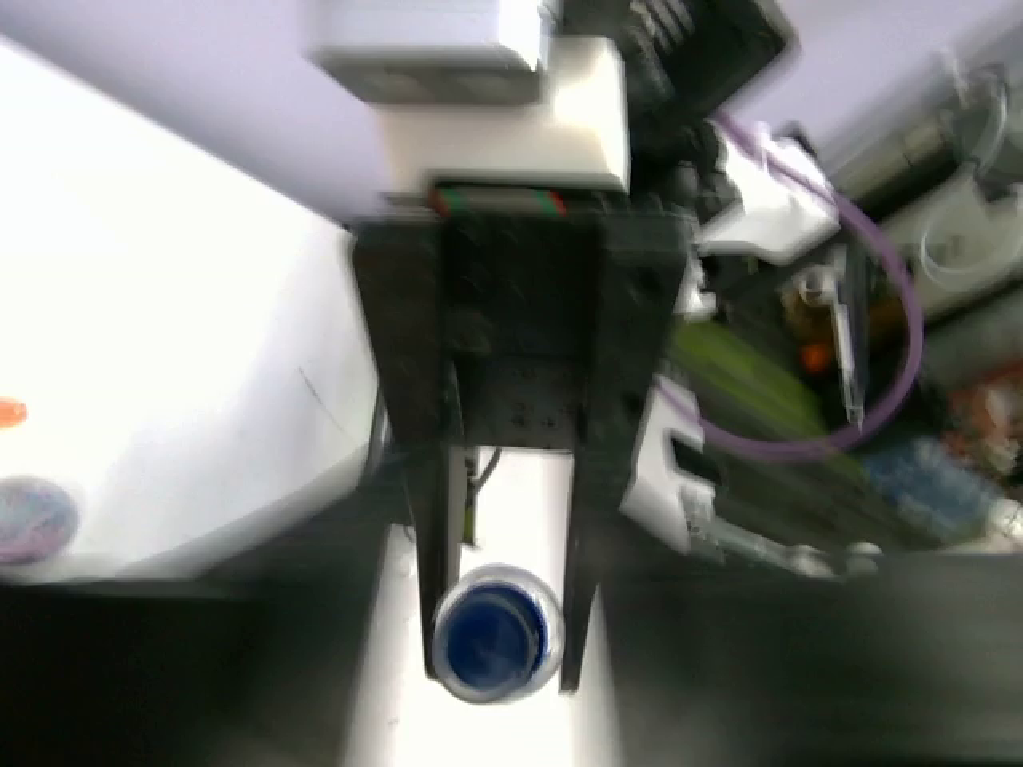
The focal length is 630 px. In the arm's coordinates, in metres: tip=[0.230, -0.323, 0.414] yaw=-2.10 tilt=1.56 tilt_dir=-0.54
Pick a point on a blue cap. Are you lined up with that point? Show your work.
Blue cap: pixel (496, 631)
Going straight down, the gripper lands at: (118, 720)
Error right in the image ≈ 0.003 m
Error up in the image ≈ -0.040 m (measured parallel to the ground, though from here the point appears above the landing spot)
Image right, in the arm's axes = (cos(yaw), sin(yaw)) = (cos(-2.10), sin(-2.10)) = (-0.505, -0.863)
Image up, in the arm's axes = (-sin(yaw), cos(yaw)) = (0.863, -0.505)
Move = error right · image right + error up · image up = 0.003 · (-0.505, -0.863) + (-0.040) · (0.863, -0.505) = (-0.036, 0.018) m
Goal = tip + move = (0.230, -0.323) + (-0.036, 0.018) = (0.194, -0.305) m
Length of the move = √((-0.036)² + 0.018²) = 0.040 m
Lined up (within 0.02 m)? 0.040 ≥ 0.02, so no
